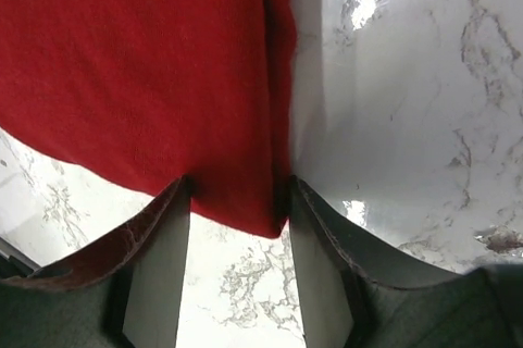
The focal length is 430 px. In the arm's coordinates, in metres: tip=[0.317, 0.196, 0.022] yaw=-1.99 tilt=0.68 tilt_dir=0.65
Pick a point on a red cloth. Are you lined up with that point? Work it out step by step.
Red cloth: pixel (106, 7)
Going straight down, the gripper lands at: (239, 189)
Error right in the picture: about -0.043 m
Error up in the picture: about 0.059 m
Picture right, in the arm's axes = (cos(yaw), sin(yaw)) = (cos(-1.99), sin(-1.99)) = (-0.407, -0.913)
Picture up, in the arm's axes = (-sin(yaw), cos(yaw)) = (0.913, -0.407)
Move = error right * picture right + error up * picture up = -0.043 * (-0.407, -0.913) + 0.059 * (0.913, -0.407) = (0.071, 0.015) m
New position = tip + move = (0.317, 0.196) + (0.071, 0.015) = (0.388, 0.211) m
Length of the move = sqrt(0.071^2 + 0.015^2) = 0.073 m
Lined up (within 0.02 m)? 0.073 >= 0.02, so no
